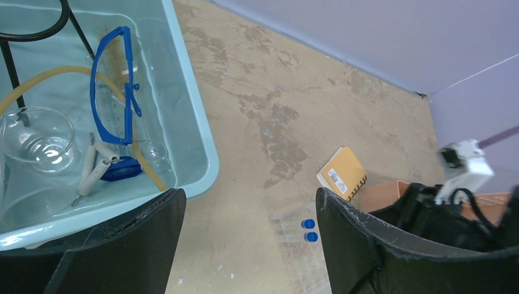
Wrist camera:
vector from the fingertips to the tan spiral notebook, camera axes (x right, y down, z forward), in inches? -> (6.3, 1.0, 14.3)
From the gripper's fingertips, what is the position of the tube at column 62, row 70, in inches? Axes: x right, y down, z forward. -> (-8.6, -4.5, 5.7)
